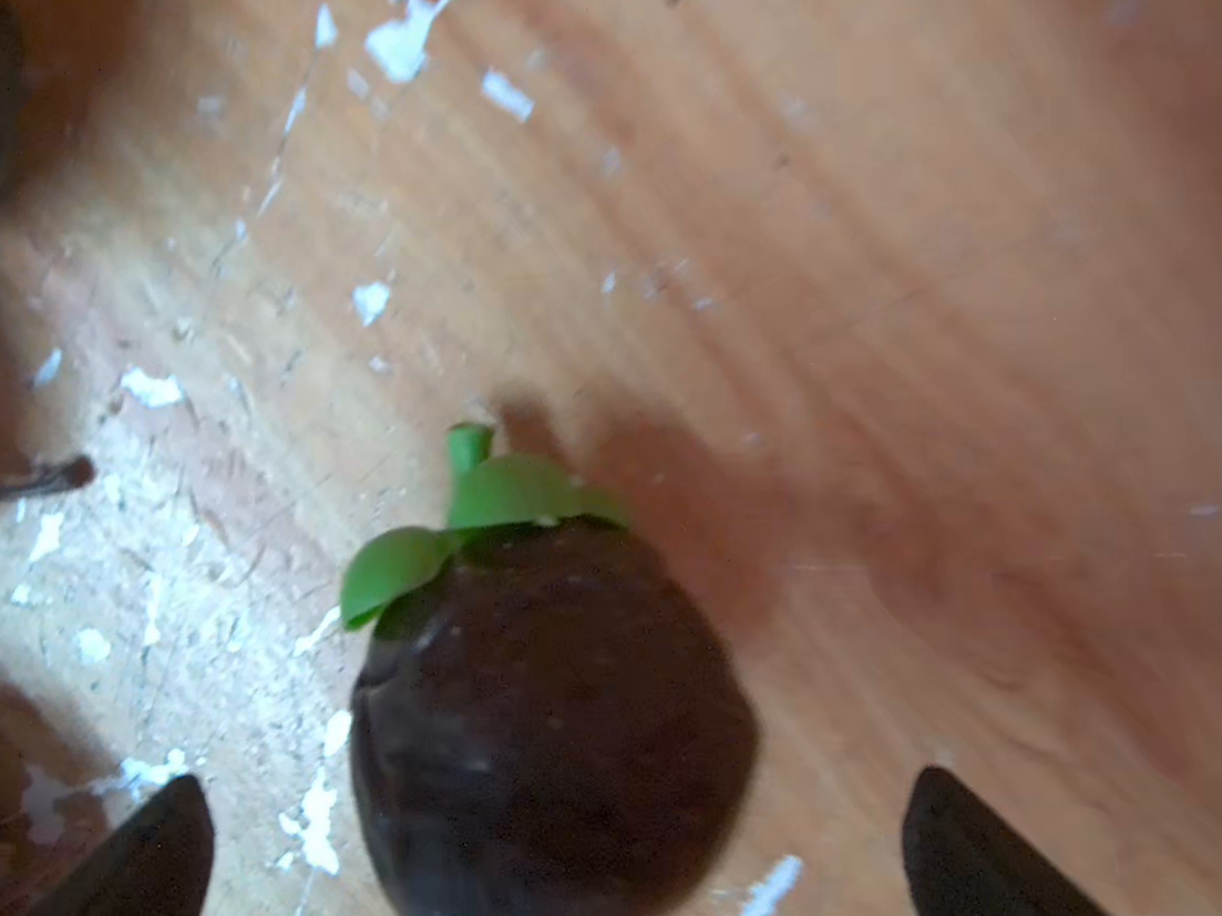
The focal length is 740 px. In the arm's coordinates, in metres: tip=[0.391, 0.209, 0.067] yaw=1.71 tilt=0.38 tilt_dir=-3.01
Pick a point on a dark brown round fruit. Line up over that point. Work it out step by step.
Dark brown round fruit: at (550, 848)
Going straight down, the gripper lands at: (565, 814)
Error right in the image ~ -0.002 m
Error up in the image ~ 0.000 m
Image right, in the arm's axes = (cos(yaw), sin(yaw)) = (cos(1.71), sin(1.71)) = (-0.139, 0.990)
Image up, in the arm's axes = (-sin(yaw), cos(yaw)) = (-0.990, -0.139)
Move = error right * image right + error up * image up = -0.002 * (-0.139, 0.990) + 0.000 * (-0.990, -0.139) = (0.000, -0.002) m
Target = tip + move = (0.391, 0.209) + (0.000, -0.002) = (0.391, 0.207) m
Distance to move = sqrt(0.000**2 + (-0.002)**2) = 0.002 m
Lined up before moving (within 0.02 m)? 0.002 < 0.02, so yes
